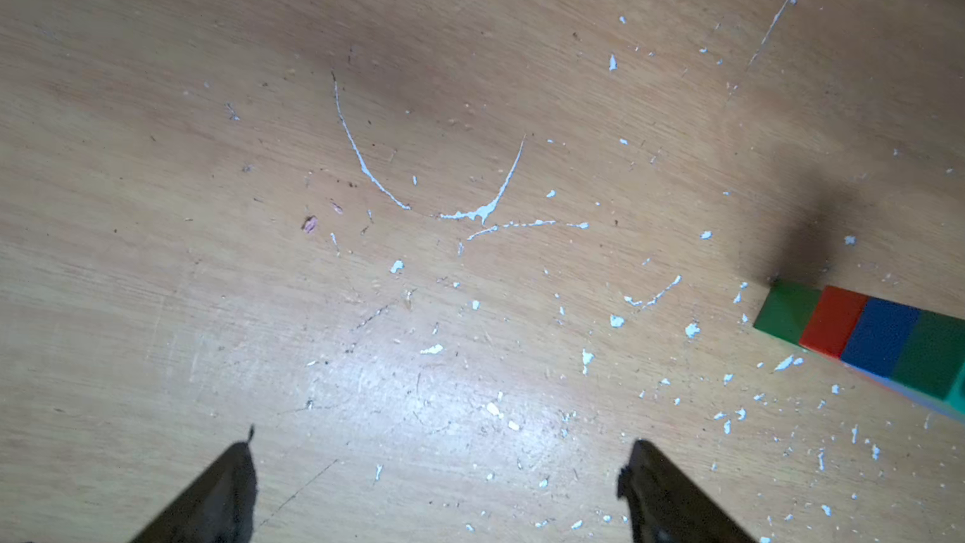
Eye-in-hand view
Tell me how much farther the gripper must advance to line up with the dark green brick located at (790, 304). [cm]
Approx. 13.4 cm.
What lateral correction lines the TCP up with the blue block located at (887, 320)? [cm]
Roughly 20.6 cm right.
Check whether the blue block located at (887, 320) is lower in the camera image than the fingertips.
No.
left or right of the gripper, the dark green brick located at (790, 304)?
That's right.
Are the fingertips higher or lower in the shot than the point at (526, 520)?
In the shot, the fingertips appear higher than the point at (526, 520).
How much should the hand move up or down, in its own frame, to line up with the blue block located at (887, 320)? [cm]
The gripper's vertical error to the blue block located at (887, 320), expressed in its own frame, is 3.5 cm down.
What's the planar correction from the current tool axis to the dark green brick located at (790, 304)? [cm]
Move the gripper 20.8 cm right and 6.3 cm down.
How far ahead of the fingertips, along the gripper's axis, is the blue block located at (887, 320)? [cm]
Approx. 8.8 cm.
